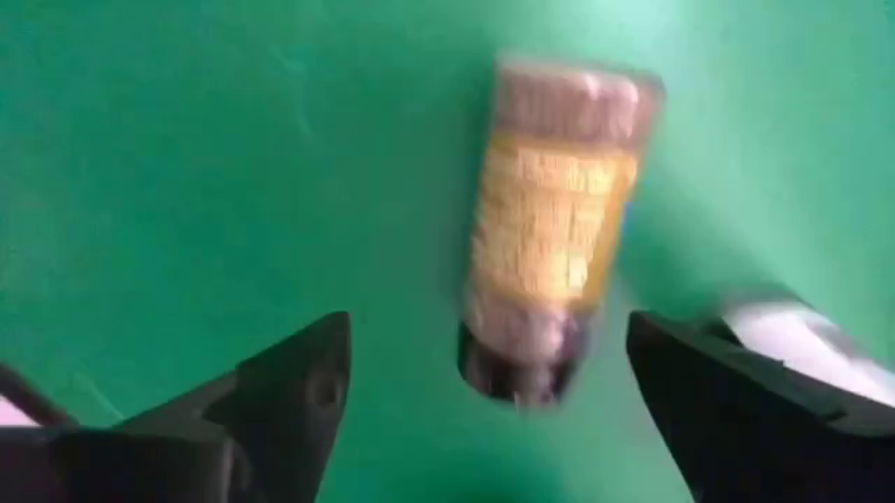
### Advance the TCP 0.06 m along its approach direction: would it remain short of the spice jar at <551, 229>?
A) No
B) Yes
A

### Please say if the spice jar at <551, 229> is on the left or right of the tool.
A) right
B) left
A

